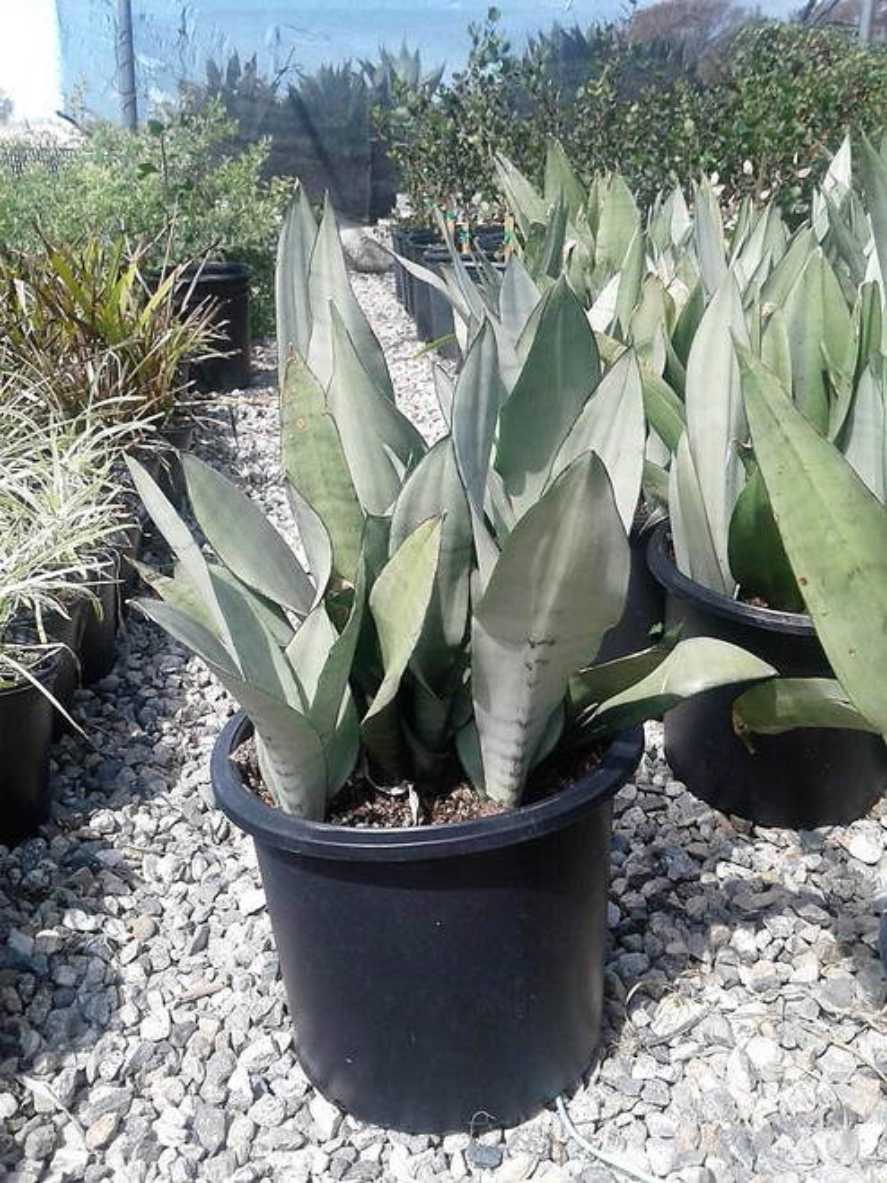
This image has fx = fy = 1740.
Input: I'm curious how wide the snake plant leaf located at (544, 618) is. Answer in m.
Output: Roughly 0.081 m.
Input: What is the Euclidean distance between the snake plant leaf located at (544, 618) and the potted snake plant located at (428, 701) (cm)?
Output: ~18.0 cm
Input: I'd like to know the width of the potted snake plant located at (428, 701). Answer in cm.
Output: Best guess: 39.2 cm.
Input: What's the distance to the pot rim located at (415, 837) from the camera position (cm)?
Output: It's about 119.2 cm away.
